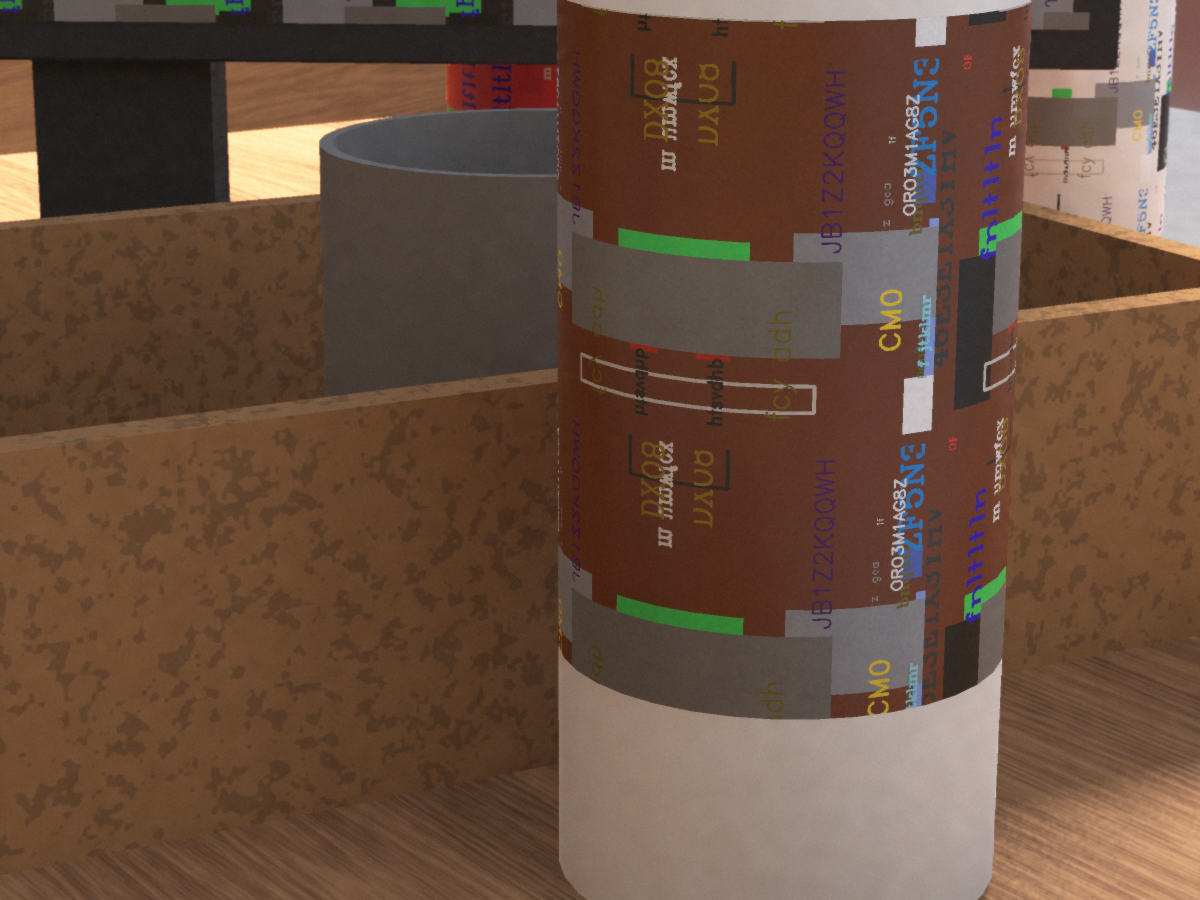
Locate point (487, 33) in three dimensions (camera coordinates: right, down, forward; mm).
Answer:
(-34, -124, 813)

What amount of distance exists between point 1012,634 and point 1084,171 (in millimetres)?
431

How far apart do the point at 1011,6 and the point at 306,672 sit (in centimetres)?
17.3

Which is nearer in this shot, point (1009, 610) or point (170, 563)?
point (170, 563)

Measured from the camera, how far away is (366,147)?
600 mm

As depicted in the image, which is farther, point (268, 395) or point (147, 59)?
point (147, 59)

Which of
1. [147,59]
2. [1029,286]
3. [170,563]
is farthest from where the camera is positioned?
[147,59]

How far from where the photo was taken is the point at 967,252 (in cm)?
42.1

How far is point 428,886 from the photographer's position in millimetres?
465

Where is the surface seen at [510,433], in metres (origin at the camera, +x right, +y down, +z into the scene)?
(-0.016, -0.003, 0.496)

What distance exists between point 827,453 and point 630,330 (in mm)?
36

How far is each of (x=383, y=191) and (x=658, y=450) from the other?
0.463ft

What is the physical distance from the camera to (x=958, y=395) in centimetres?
42.7

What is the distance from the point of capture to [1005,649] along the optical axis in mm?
565

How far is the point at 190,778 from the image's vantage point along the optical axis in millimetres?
482

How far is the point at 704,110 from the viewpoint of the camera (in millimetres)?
408

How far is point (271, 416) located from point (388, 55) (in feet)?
1.181

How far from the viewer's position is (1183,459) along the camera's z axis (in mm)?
576

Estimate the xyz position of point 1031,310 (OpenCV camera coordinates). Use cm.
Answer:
(8.8, -2.9, 55.7)

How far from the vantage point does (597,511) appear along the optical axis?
439 millimetres

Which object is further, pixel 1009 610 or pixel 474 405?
pixel 1009 610

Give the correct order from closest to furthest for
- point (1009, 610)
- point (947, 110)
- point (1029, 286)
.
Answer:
point (947, 110), point (1009, 610), point (1029, 286)

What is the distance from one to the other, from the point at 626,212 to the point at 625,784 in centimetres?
9.5
